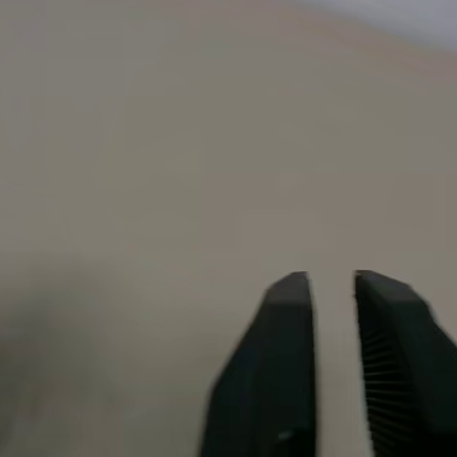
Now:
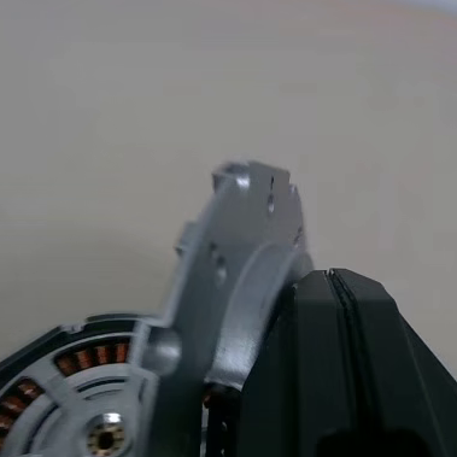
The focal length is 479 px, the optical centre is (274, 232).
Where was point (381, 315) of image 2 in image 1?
on the gripper
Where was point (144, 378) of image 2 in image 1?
moved
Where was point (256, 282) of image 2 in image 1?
moved
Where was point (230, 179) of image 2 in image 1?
moved
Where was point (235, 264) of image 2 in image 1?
moved
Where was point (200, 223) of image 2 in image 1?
moved
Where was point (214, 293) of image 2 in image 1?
moved
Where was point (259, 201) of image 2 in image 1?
moved
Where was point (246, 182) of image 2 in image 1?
moved
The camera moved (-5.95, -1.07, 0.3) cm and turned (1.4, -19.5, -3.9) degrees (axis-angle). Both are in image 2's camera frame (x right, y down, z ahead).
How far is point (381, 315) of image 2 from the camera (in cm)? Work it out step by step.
Same point in image 1: it moves with the camera, so can't triangulate
Depth ≈ 7.0 cm
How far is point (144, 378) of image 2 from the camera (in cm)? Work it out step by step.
Same point in image 1: it moved, so can't triangulate
Depth ≈ 6.6 cm
